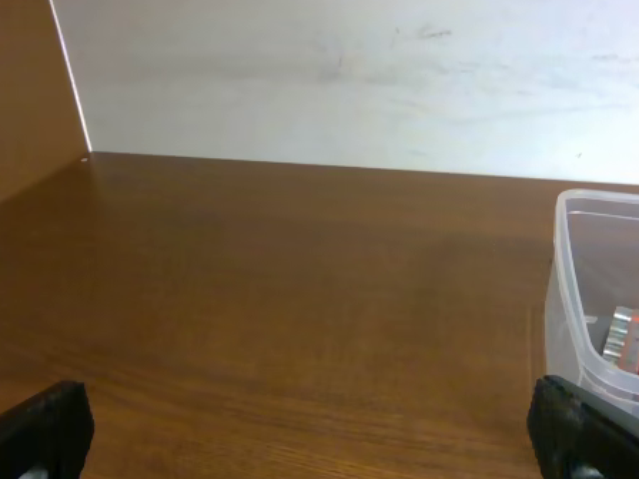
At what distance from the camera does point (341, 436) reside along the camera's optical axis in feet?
0.94

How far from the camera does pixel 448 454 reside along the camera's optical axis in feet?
0.90

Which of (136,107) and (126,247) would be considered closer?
(126,247)

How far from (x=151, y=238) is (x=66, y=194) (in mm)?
197

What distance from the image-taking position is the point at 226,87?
2.058 ft

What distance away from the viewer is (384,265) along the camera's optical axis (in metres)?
0.44

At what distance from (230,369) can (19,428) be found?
273 millimetres

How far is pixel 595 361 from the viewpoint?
8.08 inches

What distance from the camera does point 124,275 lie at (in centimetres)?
44.4

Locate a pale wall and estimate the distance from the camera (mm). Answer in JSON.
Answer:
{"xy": [427, 67], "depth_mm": 551}

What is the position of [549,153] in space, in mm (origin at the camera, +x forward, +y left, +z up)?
(568, -282, 106)

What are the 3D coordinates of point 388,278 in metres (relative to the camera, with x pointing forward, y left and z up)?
(0.422, -0.062, -0.035)

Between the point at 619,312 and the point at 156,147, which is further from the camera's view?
the point at 156,147

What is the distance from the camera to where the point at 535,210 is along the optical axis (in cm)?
51.5

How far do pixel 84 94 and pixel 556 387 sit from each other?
764mm

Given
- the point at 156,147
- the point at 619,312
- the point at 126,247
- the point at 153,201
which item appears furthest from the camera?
the point at 156,147

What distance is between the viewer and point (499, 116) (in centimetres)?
55.9

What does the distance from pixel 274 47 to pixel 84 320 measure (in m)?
0.39
